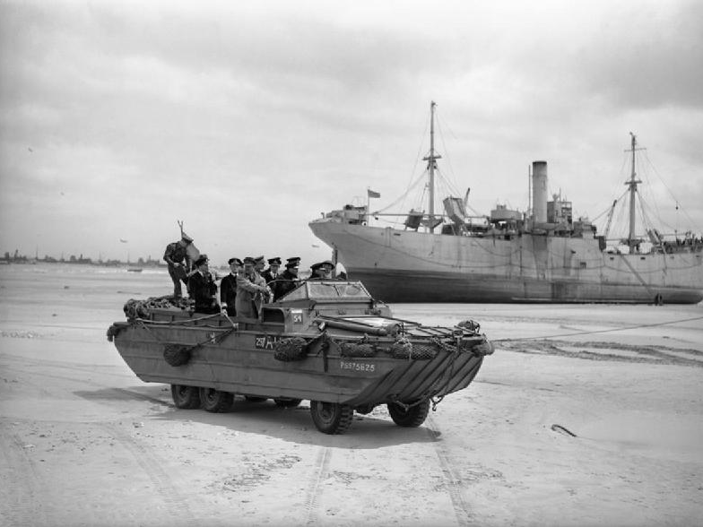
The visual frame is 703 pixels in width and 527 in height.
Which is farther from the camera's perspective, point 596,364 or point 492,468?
point 596,364

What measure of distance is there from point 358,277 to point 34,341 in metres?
30.3

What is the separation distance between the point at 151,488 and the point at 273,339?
3560 mm

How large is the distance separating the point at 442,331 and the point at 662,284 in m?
56.8

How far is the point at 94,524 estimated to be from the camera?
19.7ft

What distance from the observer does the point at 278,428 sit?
399 inches

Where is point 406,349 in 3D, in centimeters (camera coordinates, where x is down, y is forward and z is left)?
(98, 898, -63)

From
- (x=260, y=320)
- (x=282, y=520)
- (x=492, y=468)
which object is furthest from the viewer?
(x=260, y=320)

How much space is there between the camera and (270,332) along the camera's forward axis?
414 inches

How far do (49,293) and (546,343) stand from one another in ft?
134

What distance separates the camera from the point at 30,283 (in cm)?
7247

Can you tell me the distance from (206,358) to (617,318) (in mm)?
28223

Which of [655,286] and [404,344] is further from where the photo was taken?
[655,286]

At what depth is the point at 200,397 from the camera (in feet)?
38.4

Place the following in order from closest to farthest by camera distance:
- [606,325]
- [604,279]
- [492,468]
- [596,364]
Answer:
[492,468]
[596,364]
[606,325]
[604,279]

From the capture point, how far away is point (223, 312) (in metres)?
11.3

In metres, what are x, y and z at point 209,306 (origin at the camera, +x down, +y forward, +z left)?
(0.67, 12.16, 2.20)

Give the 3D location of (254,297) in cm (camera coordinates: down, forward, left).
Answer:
(48, 1114, 138)

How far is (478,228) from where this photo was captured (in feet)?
178

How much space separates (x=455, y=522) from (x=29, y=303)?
37.3 metres

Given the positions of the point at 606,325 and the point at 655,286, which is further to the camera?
the point at 655,286

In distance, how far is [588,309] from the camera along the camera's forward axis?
45.3 m

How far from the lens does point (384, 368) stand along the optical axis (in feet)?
29.8
